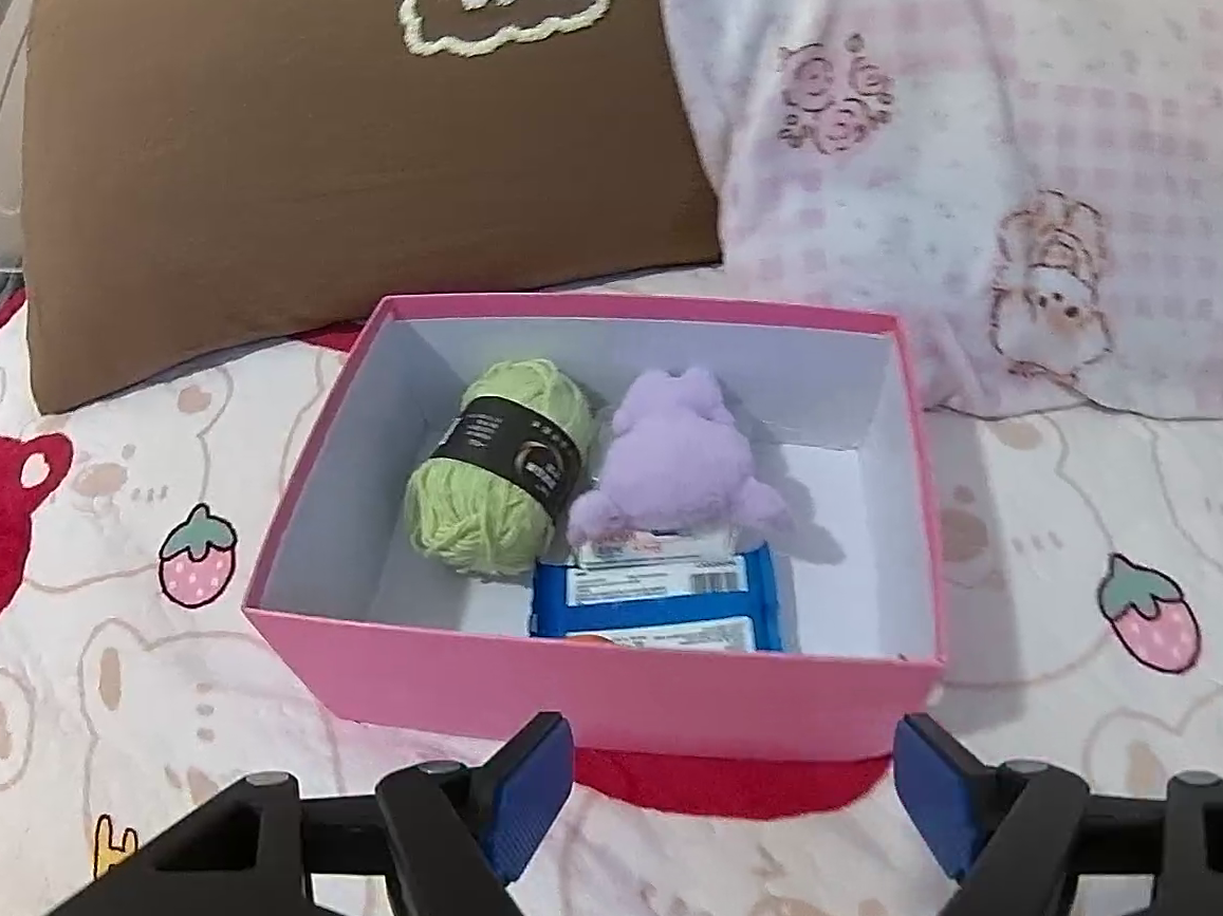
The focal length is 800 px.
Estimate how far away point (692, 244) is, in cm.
51.5
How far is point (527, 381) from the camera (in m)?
0.397
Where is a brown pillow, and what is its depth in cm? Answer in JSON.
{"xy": [347, 136], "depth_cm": 41.6}
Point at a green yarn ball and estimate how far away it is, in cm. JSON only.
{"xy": [495, 474], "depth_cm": 37.1}
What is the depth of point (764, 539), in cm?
41.2
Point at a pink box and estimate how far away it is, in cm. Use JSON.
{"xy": [600, 696], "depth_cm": 30.9}
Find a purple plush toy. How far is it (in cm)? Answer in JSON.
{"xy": [674, 453], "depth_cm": 38.0}
